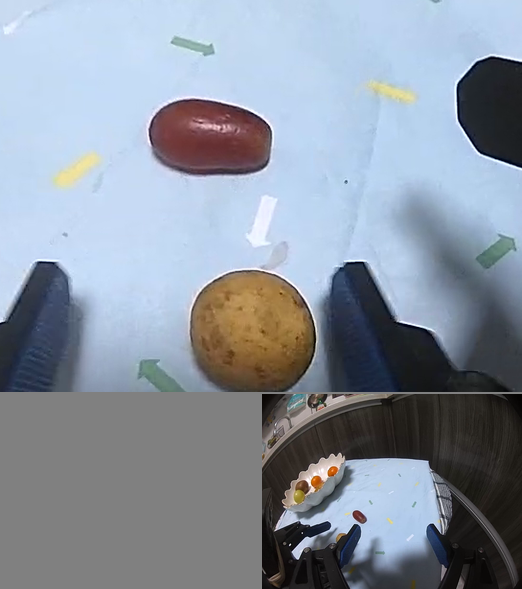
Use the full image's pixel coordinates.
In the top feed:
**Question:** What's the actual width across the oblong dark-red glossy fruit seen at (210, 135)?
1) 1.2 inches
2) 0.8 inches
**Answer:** 2) 0.8 inches

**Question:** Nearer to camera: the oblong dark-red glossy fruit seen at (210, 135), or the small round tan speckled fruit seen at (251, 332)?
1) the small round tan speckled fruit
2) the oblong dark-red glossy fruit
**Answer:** 1) the small round tan speckled fruit

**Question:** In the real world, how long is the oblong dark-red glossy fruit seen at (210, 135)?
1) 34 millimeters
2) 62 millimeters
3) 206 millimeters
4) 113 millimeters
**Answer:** 1) 34 millimeters

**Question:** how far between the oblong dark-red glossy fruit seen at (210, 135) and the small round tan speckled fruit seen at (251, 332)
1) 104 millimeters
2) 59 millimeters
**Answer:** 2) 59 millimeters

